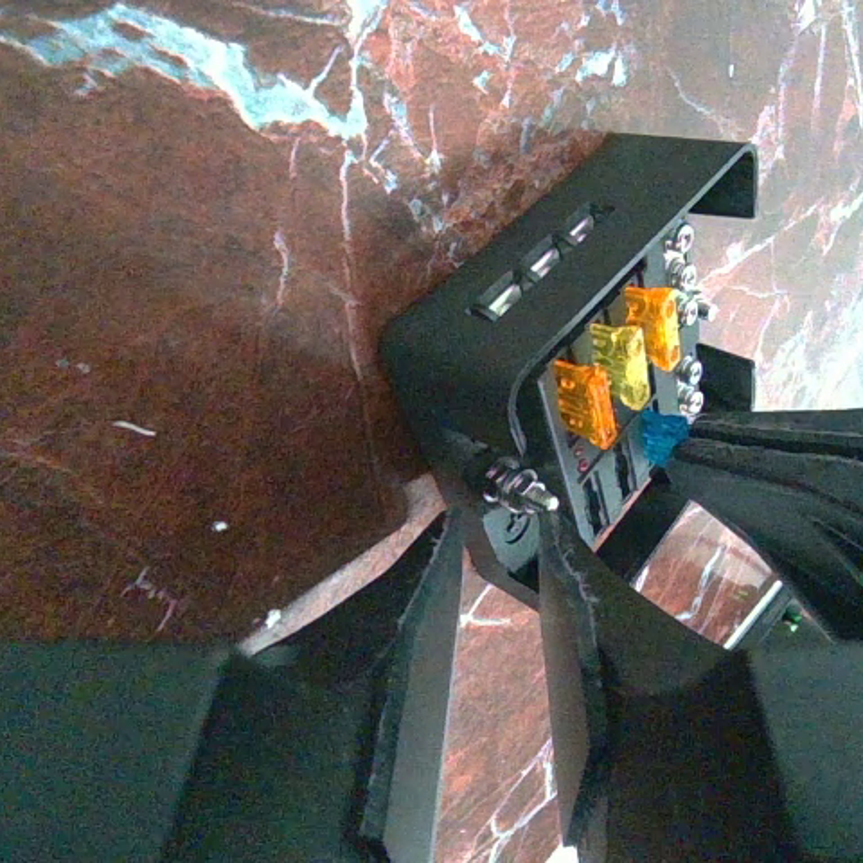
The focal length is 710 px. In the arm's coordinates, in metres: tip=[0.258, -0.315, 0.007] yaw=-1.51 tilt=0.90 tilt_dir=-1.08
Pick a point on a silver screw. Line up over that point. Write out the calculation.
Silver screw: pixel (504, 479)
Spot straight below the gripper: (473, 518)
Gap right in the picture ≈ 0.005 m
Gap up in the picture ≈ 0.009 m
Picture right, in the arm's axes = (cos(yaw), sin(yaw)) = (cos(-1.51), sin(-1.51)) = (0.061, -0.998)
Picture up, in the arm's axes = (-sin(yaw), cos(yaw)) = (0.998, 0.061)
Move = gap right × picture right + gap up × picture up = 0.005 × (0.061, -0.998) + 0.009 × (0.998, 0.061) = (0.009, -0.004) m
Goal = tip + move = (0.258, -0.315) + (0.009, -0.004) = (0.267, -0.319) m
Distance to move = √(0.009² + (-0.004)²) = 0.010 m
Lined up already (within 0.02 m)? 0.010 < 0.02, so yes
